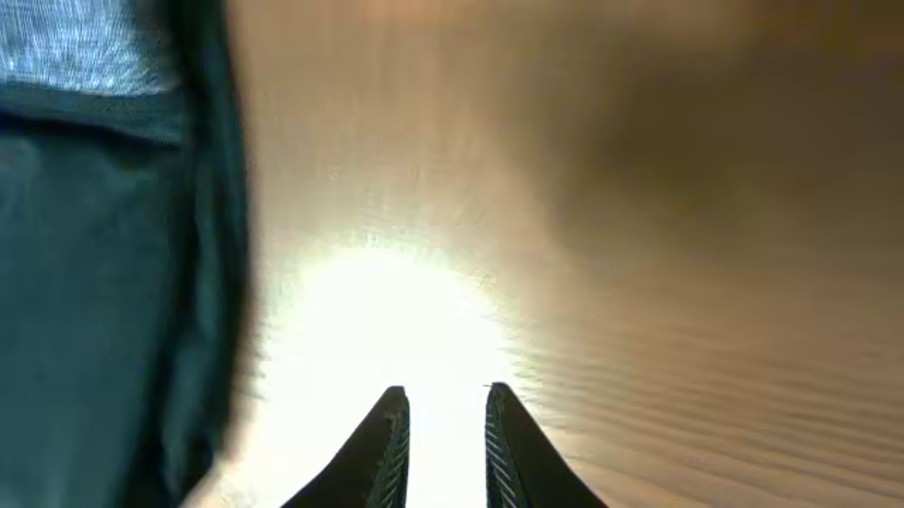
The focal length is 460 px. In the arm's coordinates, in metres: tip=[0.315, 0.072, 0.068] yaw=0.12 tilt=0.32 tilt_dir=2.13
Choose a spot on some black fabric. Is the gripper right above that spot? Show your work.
Black fabric: at (123, 234)
Going straight down, the gripper lands at: (479, 313)
Error right in the image ~ -0.149 m
Error up in the image ~ 0.027 m
Image right, in the arm's axes = (cos(yaw), sin(yaw)) = (cos(0.12), sin(0.12)) = (0.993, 0.120)
Image up, in the arm's axes = (-sin(yaw), cos(yaw)) = (-0.120, 0.993)
Move = error right * image right + error up * image up = -0.149 * (0.993, 0.120) + 0.027 * (-0.120, 0.993) = (-0.151, 0.009) m
Target = tip + move = (0.315, 0.072) + (-0.151, 0.009) = (0.164, 0.081) m
Distance to move = sqrt((-0.151)**2 + 0.009**2) = 0.151 m
Lined up (within 0.02 m)? 0.151 >= 0.02, so no
